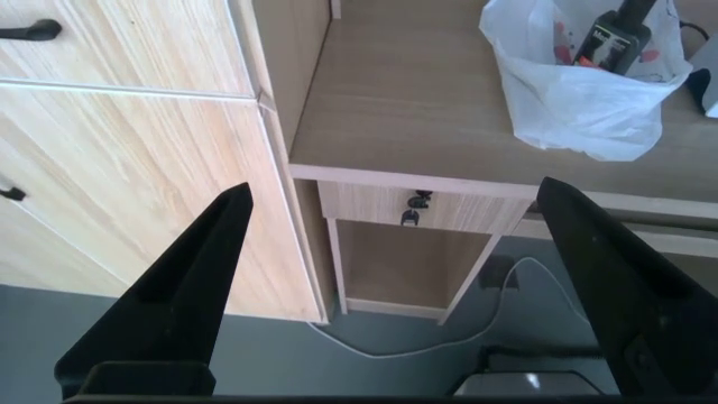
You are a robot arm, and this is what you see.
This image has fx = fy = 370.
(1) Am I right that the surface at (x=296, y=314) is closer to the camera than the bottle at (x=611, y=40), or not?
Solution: No
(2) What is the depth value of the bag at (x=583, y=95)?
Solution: 38.6 cm
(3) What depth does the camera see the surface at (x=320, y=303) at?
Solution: 84.7 cm
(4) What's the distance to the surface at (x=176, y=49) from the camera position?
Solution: 31.4 cm
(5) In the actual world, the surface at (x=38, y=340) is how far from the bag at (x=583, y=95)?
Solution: 133.8 cm
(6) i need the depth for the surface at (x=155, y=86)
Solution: 35.0 cm
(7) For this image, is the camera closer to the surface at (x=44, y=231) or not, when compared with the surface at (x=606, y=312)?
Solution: No
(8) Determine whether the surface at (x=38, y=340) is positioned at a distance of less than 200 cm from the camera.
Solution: Yes
